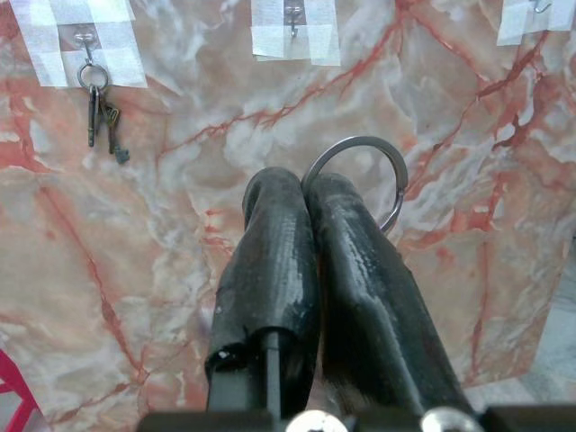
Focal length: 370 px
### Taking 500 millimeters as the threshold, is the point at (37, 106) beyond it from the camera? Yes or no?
No.

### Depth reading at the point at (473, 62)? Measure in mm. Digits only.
439

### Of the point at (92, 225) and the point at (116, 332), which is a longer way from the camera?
point at (116, 332)

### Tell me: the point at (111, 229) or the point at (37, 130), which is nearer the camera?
point at (37, 130)

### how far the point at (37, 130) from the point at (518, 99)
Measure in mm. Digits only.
580

